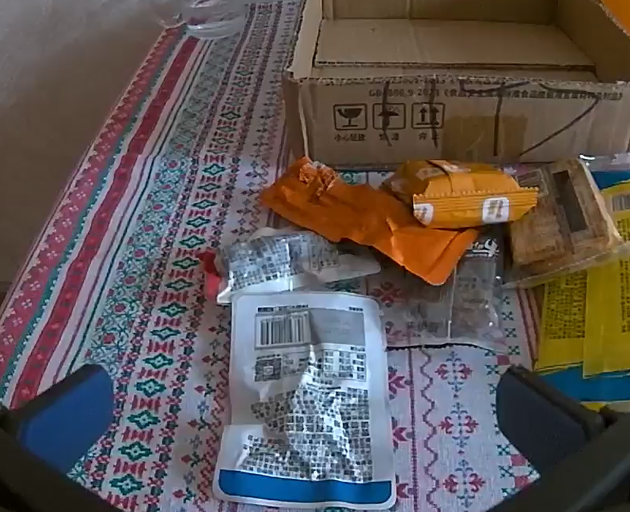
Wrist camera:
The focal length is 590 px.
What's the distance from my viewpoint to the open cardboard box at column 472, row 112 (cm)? About 34.9 cm from the camera.
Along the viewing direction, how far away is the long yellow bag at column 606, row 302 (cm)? It's 27.2 cm away.
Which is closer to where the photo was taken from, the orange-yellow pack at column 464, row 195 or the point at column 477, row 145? It looks like the orange-yellow pack at column 464, row 195 is nearer.
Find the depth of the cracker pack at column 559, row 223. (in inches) Roughly 11.8 in from the viewpoint.
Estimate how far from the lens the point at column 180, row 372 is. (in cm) Roughly 28.7 cm.
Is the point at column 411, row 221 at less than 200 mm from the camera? no
